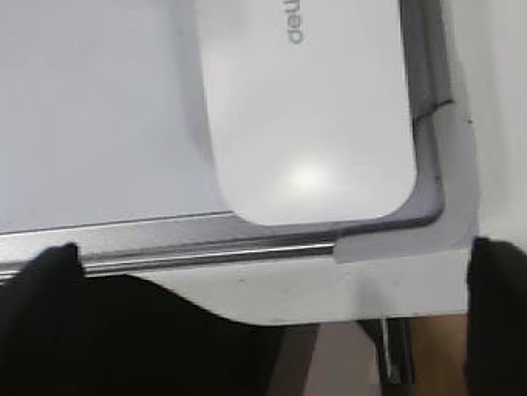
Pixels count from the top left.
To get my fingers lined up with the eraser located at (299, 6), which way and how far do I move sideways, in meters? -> In the left-right direction, the eraser located at (299, 6) is displaced from the claw by 0.01 meters to the right.
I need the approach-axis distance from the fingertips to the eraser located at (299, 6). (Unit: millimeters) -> Depth-wise, along the approach, the eraser located at (299, 6) lies in front of the fingers by 122 millimeters.
